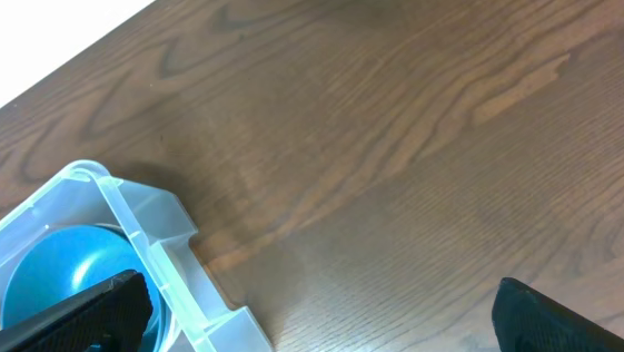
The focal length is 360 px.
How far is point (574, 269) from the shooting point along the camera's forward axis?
355 millimetres

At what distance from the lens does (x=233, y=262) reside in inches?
16.74

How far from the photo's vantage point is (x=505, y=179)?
0.37 m

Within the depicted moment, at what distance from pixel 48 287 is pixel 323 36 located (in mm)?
410

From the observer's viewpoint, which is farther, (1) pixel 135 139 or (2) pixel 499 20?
(1) pixel 135 139

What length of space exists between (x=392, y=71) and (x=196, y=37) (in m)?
0.25

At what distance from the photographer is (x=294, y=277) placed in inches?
16.13

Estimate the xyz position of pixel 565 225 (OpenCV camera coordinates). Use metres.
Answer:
(0.256, 0.050, 0.359)

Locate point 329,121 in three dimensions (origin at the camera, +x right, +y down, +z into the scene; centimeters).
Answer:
(2.1, -6.2, 41.4)

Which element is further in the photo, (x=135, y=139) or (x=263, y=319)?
(x=135, y=139)

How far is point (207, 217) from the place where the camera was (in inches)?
17.13

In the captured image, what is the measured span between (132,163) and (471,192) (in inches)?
15.97

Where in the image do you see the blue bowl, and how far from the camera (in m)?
[63, 280], 0.397 m

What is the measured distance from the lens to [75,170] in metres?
0.32

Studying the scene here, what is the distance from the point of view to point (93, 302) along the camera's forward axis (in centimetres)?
8.0

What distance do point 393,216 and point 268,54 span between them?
24.1 cm

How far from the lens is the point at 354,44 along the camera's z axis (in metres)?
0.41

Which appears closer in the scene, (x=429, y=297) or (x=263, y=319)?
(x=429, y=297)
